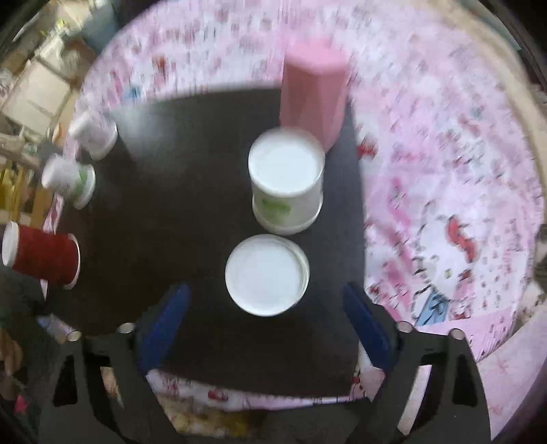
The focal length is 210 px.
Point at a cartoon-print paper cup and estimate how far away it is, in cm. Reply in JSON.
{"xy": [267, 274], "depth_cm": 13.6}
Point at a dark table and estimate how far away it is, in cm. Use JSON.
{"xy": [191, 205], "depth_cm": 22.8}
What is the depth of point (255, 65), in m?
0.26
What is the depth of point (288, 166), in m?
0.14
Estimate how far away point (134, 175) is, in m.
0.25
